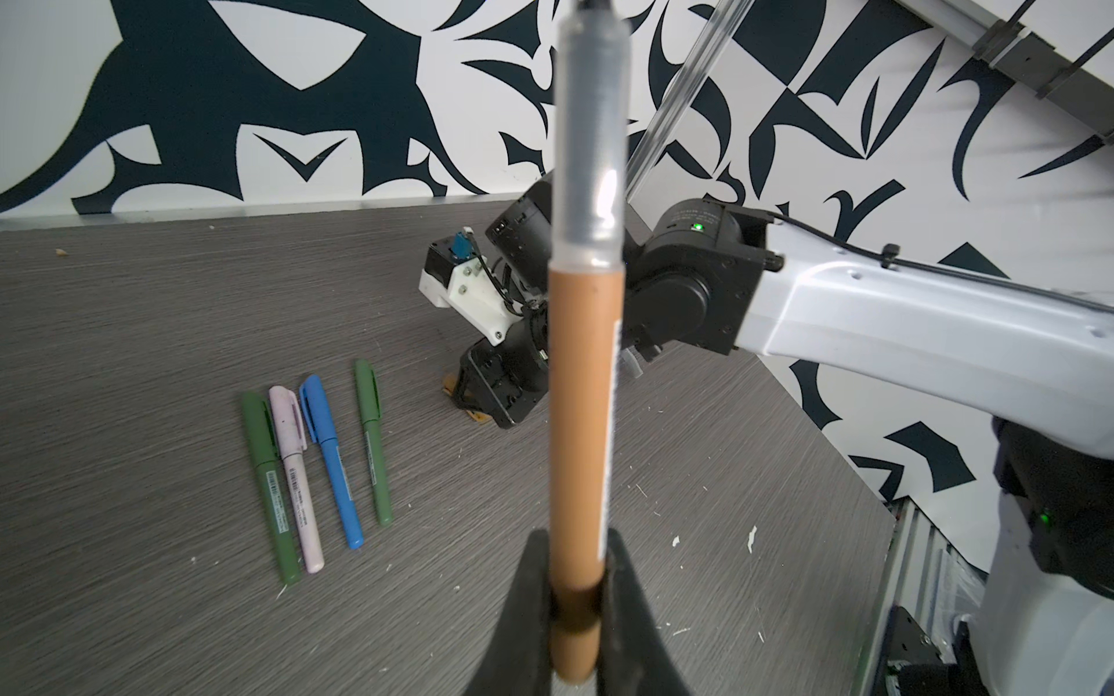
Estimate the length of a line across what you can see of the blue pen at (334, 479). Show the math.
Actual size ≈ 13.5 cm
Edges: (307, 379), (353, 548)
Size in pixels = √((353 - 307)² + (548 - 379)²) = 175 px
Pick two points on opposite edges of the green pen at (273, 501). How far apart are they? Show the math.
Actual size ≈ 14.0 cm
Edges: (251, 392), (290, 583)
Size in pixels = √((290 - 251)² + (583 - 392)²) = 195 px
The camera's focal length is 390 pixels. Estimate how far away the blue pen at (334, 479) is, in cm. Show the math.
Distance from the camera = focal length · actual size / size in pixels = 390 · 13.5 / 175 = 30.1 cm
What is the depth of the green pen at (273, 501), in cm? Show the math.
Distance from the camera = focal length · actual size / size in pixels = 390 · 14.0 / 195 = 28.0 cm
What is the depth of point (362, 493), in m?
0.310
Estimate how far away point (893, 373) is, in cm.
20.5
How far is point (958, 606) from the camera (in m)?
0.532
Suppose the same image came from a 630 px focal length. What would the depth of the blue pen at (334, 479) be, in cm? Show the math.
Distance from the camera = focal length · actual size / size in pixels = 630 · 13.5 / 175 = 48.6 cm
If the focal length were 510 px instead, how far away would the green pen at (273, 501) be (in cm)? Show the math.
Distance from the camera = focal length · actual size / size in pixels = 510 · 14.0 / 195 = 36.6 cm
